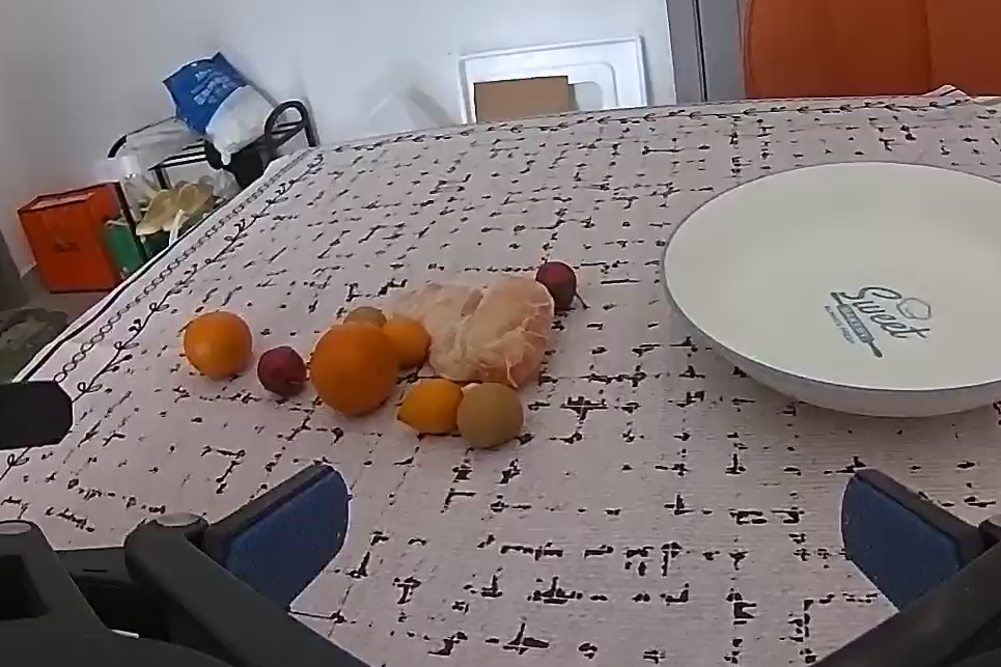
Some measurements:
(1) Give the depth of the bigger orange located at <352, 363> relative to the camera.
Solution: Around 12.9 in
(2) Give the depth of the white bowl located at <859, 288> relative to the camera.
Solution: Around 14.4 in
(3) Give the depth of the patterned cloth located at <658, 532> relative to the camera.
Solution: Around 10.2 in
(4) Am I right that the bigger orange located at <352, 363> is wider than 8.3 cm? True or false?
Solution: False
